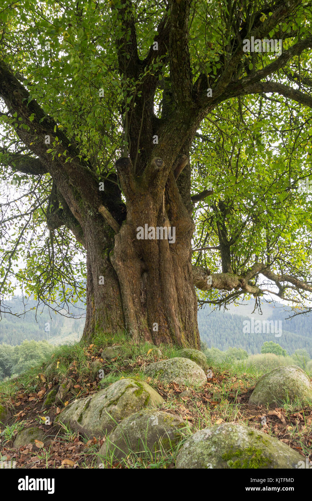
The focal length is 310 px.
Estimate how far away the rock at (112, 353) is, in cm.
522.3
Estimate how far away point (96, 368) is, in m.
5.008
